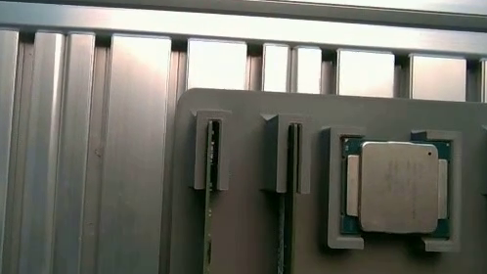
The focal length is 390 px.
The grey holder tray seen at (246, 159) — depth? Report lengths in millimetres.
193 mm from the camera.

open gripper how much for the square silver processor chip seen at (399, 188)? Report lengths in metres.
My estimate is 0.037 m.

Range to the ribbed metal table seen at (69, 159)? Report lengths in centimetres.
It's 19.9 cm away.

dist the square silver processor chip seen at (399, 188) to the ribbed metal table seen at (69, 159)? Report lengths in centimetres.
Around 16.2 cm.

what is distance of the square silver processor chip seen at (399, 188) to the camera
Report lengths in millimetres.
That's 179 mm.

